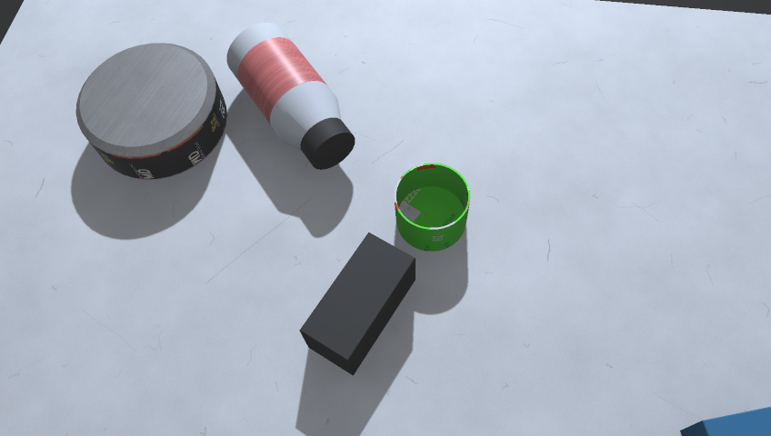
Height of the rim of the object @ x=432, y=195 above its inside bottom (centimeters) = 2.5
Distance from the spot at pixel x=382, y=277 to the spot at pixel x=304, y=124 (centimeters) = 10.4
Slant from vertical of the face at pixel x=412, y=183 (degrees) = 1
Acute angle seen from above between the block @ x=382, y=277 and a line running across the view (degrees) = 58
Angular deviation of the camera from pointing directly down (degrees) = 27
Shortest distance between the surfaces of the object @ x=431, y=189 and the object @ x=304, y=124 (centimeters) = 4.1
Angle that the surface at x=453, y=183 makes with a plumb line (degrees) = 0
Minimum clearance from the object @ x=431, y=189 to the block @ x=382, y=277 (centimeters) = 1.7
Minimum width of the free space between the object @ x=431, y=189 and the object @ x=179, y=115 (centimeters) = 12.2
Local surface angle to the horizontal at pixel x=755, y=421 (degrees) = 0
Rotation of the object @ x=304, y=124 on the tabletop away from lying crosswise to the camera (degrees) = 56
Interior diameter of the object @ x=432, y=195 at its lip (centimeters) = 4.0
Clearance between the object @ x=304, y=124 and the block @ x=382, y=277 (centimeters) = 6.0
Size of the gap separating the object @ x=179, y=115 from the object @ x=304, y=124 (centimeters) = 1.1
